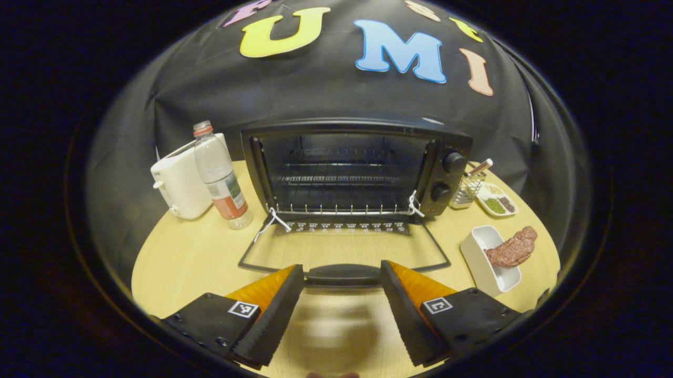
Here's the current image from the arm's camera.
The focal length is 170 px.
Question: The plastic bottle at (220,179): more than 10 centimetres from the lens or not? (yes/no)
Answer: Yes.

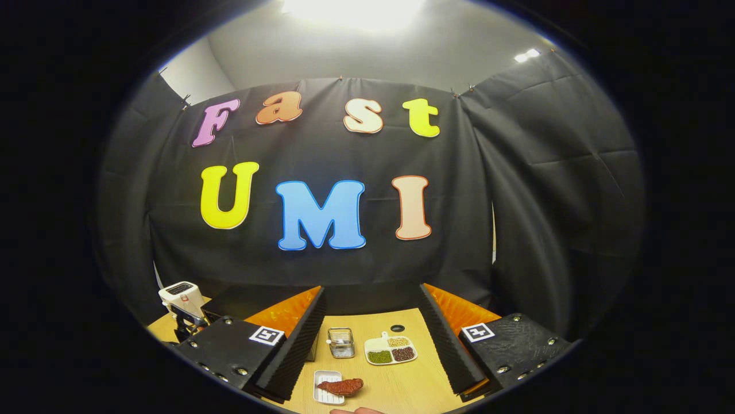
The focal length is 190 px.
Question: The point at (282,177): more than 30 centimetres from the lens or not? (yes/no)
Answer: Yes.

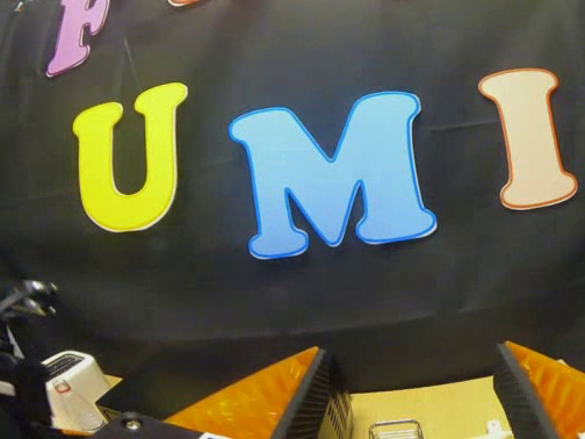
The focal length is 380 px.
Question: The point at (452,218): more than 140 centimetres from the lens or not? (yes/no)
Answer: No.

